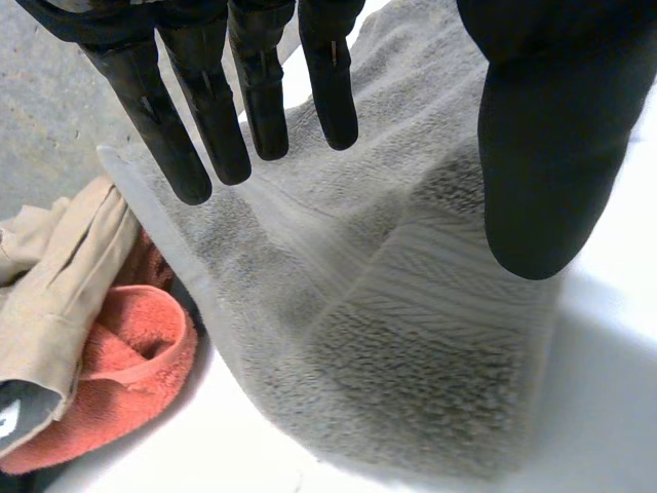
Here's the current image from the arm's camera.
The camera sees the orange cloth @ (114, 380) at a depth of 8.3 in.
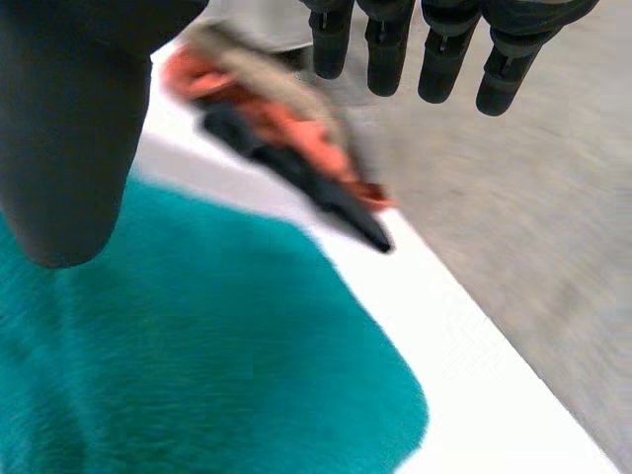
The camera sees pixel (336, 180) at a depth of 18.5 in.
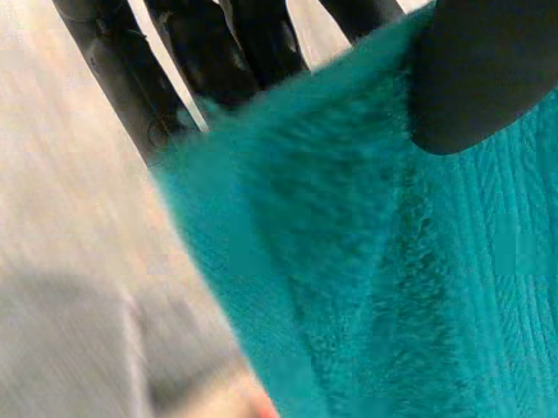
The camera sees pixel (124, 373) at a depth of 13.6 in.
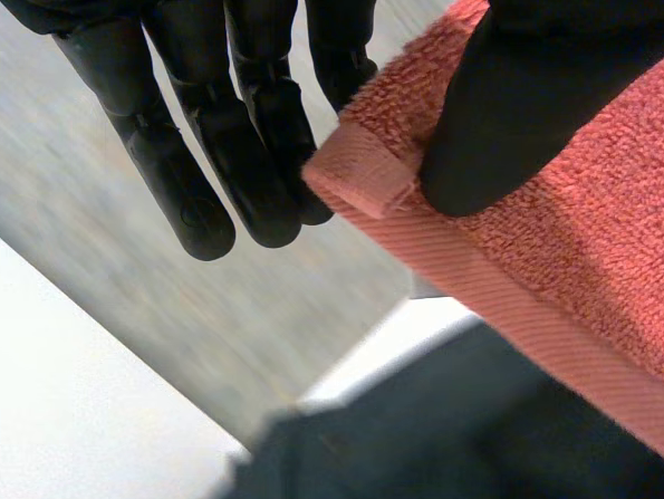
The camera sees pixel (231, 277) at a depth of 23.4 in.
